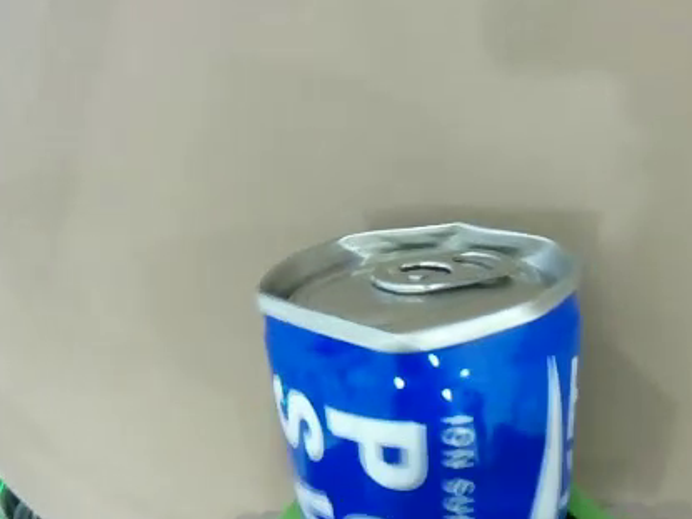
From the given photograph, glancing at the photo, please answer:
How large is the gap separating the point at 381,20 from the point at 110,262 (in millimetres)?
119

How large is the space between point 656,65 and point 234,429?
0.518 feet

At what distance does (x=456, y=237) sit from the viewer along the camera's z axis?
0.119 m

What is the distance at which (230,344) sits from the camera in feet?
0.576

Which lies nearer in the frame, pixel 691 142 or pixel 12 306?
pixel 691 142

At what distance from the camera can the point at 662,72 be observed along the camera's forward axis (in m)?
0.101

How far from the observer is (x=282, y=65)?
0.139 metres

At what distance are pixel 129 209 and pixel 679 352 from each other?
15.5cm

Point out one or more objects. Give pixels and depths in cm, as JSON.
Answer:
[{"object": "can", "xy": [427, 431], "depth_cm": 7.5}, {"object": "brown counter", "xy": [362, 62], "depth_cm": 13.0}]

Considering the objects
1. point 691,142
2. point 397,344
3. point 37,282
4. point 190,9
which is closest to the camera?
point 397,344

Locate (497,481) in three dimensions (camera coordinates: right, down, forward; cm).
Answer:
(2.1, 3.1, 7.8)

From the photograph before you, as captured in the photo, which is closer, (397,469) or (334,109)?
(397,469)

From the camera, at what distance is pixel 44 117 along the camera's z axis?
7.29 inches

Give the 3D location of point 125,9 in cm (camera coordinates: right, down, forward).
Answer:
(-6.3, -7.1, 15.5)

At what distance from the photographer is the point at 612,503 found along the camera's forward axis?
13.5cm

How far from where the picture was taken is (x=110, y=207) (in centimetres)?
18.1

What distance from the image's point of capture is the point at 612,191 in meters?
0.113

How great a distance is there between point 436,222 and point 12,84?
16.0cm
